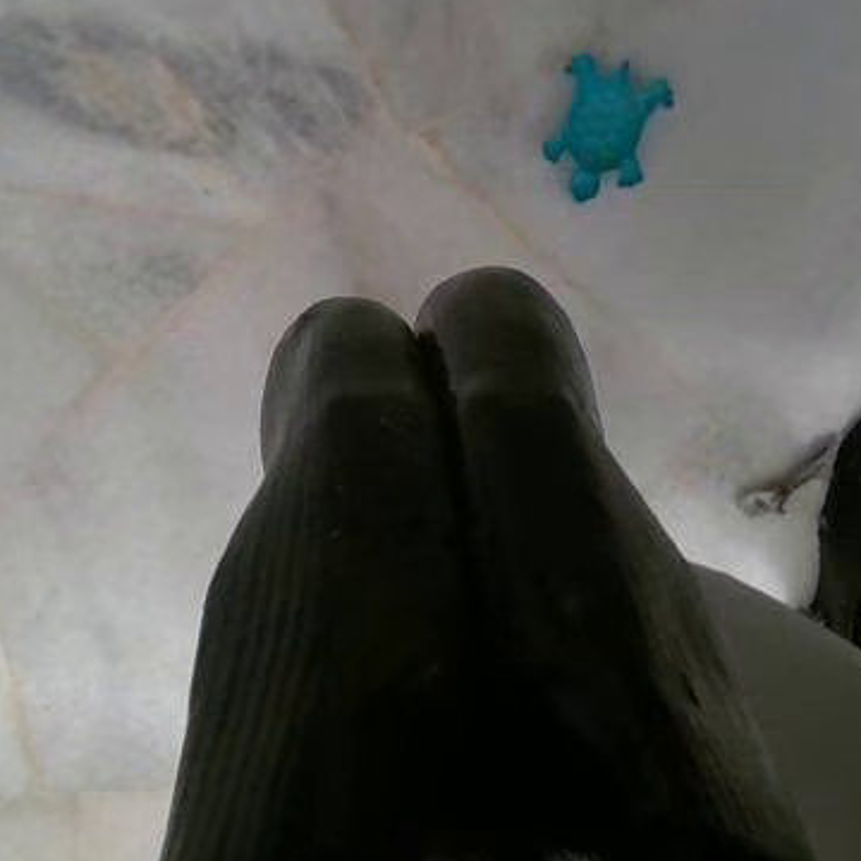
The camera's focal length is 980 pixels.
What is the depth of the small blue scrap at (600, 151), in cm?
62.6
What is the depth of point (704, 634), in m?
0.066
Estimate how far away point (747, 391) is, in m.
0.625
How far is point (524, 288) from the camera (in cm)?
9.1
